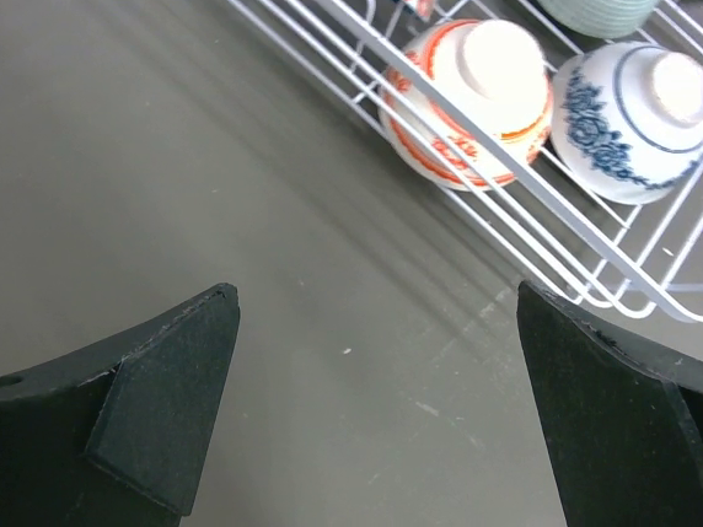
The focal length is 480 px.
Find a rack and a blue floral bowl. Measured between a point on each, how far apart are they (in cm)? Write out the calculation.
Rack: at (364, 36), depth ≈ 22.8 cm
Blue floral bowl: at (632, 116), depth ≈ 29.7 cm
Gap across the image ≈ 16.7 cm
Depth gap = 29.7 - 22.8 = 6.9 cm
Distance = sqrt(gap across the image^2 + depth gap^2) = sqrt(16.7^2 + 6.9^2) = 18.1 cm
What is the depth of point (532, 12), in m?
0.370
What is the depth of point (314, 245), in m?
0.304
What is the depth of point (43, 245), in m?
0.274
